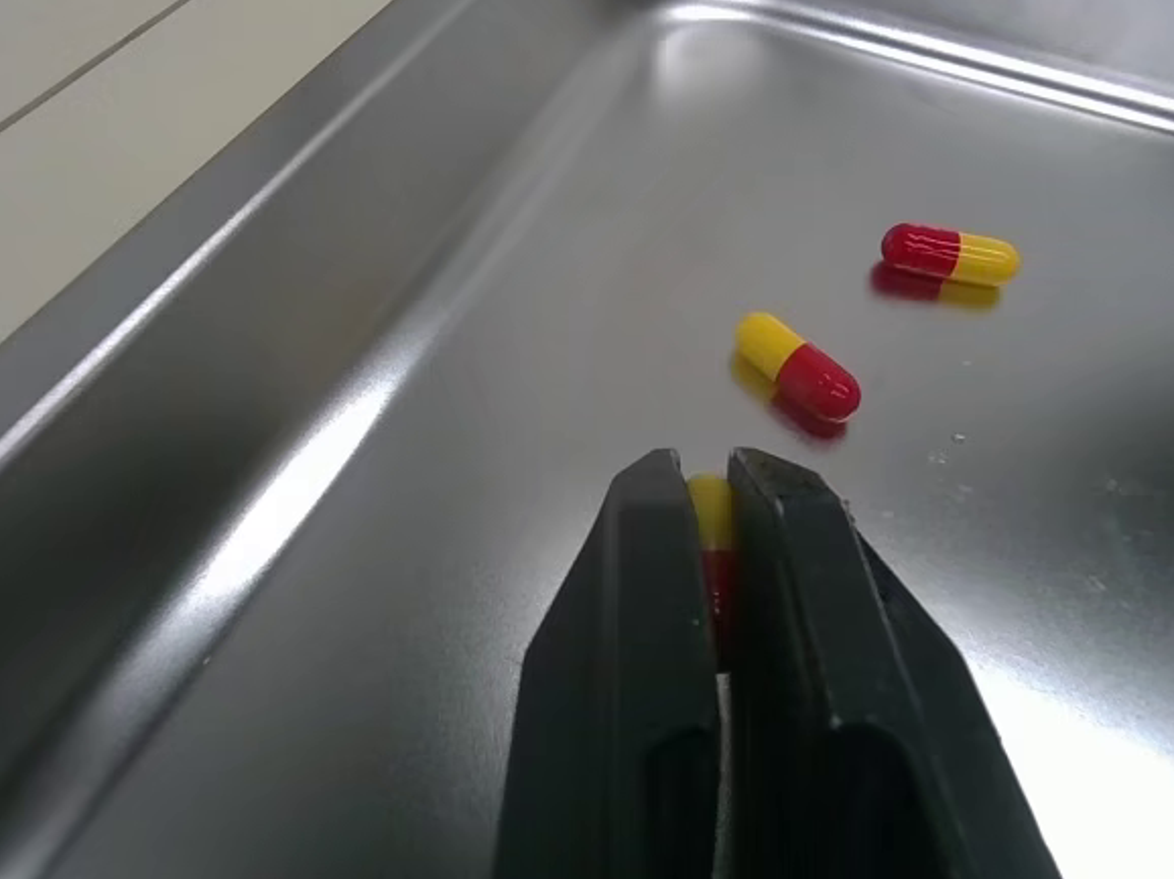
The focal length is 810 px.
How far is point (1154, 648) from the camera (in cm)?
9.5
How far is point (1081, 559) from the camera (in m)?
0.101
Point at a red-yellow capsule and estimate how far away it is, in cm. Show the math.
Location: (807, 376)
Edge pixels: (737, 326), (854, 411)
Size in the image = sqrt((854 - 737)^2 + (411 - 326)^2) = 145 px
Real size ≈ 2.1 cm
Depth = focal length * real size / size in the image = 810 * 2.1 / 145 = 11.7 cm
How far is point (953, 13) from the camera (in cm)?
15.4
